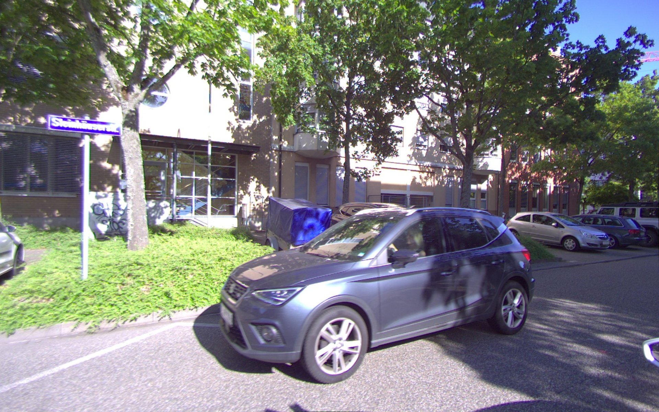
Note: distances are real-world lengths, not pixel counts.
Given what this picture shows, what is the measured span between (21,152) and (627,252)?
76.7 ft

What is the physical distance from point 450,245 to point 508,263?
73 centimetres

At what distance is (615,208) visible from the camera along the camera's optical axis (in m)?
17.0

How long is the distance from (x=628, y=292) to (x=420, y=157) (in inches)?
728

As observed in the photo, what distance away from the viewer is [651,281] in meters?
7.33

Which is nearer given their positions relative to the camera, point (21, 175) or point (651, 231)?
point (21, 175)

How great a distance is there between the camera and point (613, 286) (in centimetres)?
678

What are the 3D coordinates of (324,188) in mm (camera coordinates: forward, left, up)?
(20351, 470, 1151)

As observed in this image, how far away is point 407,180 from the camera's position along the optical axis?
934 inches

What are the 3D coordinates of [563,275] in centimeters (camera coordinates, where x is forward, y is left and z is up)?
(795, -544, -152)

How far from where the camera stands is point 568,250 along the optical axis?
1262cm

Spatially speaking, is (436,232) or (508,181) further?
(508,181)

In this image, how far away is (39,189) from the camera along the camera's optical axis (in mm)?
13722

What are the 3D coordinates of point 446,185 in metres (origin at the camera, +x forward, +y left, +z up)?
(25.72, -8.70, 1.64)

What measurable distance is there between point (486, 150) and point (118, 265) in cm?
2612

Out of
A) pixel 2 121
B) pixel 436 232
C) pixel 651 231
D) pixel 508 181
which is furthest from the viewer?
pixel 508 181

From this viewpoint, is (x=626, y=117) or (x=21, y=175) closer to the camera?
(x=21, y=175)

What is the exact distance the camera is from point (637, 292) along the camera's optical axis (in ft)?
20.9

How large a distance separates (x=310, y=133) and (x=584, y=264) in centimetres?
1324

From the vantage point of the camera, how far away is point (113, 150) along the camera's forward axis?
48.9ft

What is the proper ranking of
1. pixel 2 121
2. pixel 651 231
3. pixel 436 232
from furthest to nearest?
pixel 651 231, pixel 2 121, pixel 436 232

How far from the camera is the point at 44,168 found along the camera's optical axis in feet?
44.7

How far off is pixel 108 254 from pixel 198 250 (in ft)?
4.60
